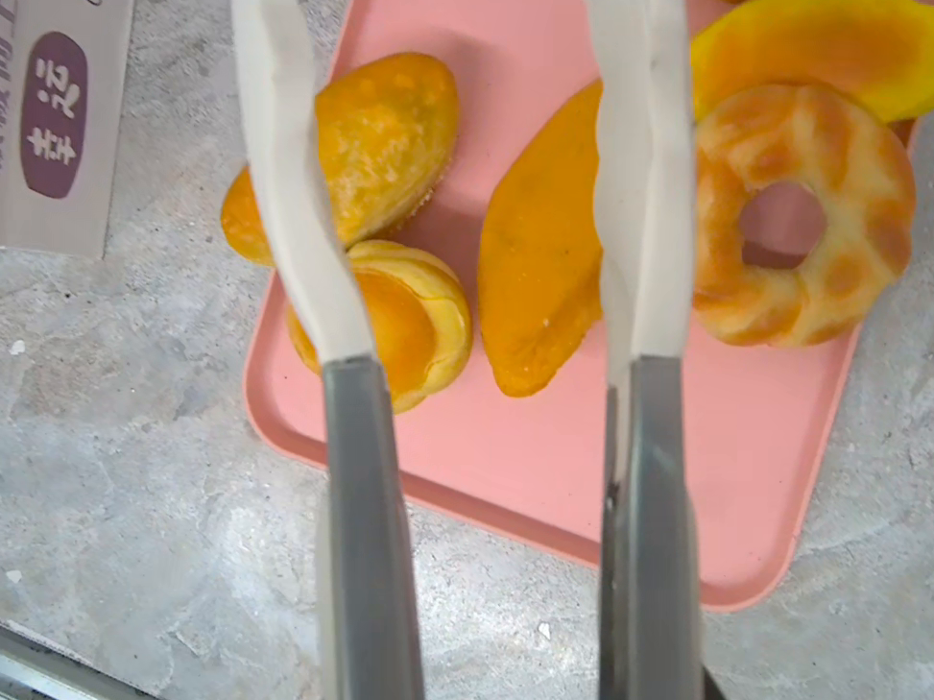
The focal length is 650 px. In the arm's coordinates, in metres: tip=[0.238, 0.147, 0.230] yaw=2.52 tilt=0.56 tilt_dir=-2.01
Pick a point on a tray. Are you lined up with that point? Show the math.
Tray: at (528, 477)
Where the gripper would land: (561, 472)
Offset right in the image ≈ -0.015 m
Offset up in the image ≈ -0.002 m
Image right, in the arm's axes = (cos(yaw), sin(yaw)) = (cos(2.52), sin(2.52)) = (-0.813, 0.582)
Image up, in the arm's axes = (-sin(yaw), cos(yaw)) = (-0.582, -0.813)
Move = offset right × image right + offset up × image up = -0.015 × (-0.813, 0.582) + (-0.002) × (-0.582, -0.813) = (0.013, -0.007) m
Goal = tip + move = (0.238, 0.147) + (0.013, -0.007) = (0.251, 0.140) m
Length of the move = √(0.013² + (-0.007)²) = 0.015 m
Lined up (within 0.02 m)? 0.015 < 0.02, so yes
